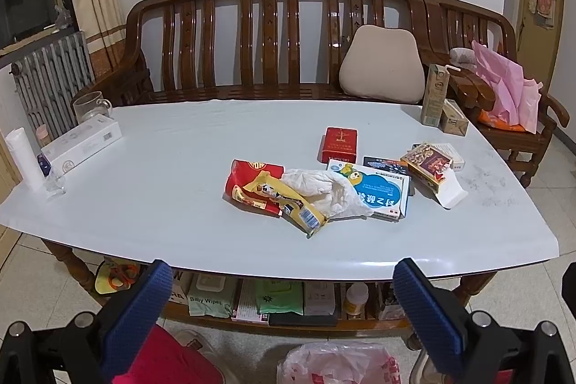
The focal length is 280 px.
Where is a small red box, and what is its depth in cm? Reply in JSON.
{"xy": [340, 141], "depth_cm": 45.6}
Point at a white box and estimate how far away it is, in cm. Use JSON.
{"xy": [99, 131], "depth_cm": 50.4}
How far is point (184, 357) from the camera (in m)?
0.35
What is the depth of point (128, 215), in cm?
36.7
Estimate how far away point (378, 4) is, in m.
1.20
